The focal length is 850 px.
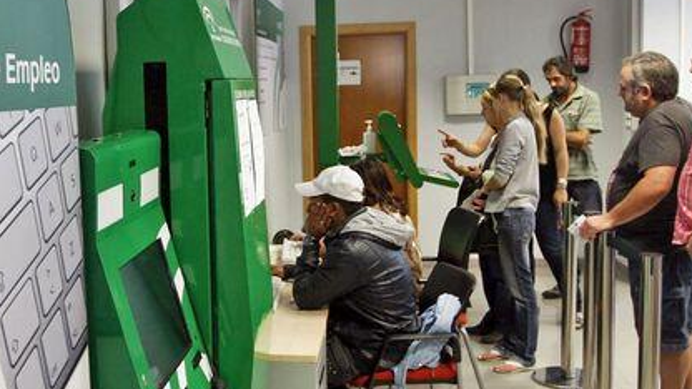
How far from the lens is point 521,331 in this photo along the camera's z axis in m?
4.34

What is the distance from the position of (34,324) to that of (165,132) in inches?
28.9

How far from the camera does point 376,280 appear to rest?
285 centimetres

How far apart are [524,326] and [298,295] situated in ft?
6.42

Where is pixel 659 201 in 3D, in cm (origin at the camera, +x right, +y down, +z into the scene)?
(116, 3, 316)

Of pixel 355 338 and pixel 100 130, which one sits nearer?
pixel 100 130

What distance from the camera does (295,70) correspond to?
23.8ft

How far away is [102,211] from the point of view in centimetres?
128

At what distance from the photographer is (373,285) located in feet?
9.37

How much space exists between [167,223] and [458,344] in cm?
158

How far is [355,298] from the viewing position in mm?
2868

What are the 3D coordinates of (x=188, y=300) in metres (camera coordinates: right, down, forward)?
(-0.33, 0.22, 1.74)

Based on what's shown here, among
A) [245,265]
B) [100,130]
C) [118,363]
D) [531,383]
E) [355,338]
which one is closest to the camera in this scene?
[118,363]

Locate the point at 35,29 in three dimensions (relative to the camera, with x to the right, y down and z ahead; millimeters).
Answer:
(-391, -208, 1059)

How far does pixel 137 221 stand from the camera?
58.2 inches

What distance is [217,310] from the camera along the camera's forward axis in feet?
5.94

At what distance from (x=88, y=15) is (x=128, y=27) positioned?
1.63 feet

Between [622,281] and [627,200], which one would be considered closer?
[627,200]

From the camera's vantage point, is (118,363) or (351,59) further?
(351,59)

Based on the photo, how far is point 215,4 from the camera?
187 cm

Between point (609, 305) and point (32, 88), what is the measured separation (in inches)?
104

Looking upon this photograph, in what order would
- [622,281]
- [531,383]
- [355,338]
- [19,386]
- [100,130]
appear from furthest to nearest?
[622,281] > [531,383] > [355,338] > [100,130] > [19,386]

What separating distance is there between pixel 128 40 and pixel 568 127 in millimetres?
3929
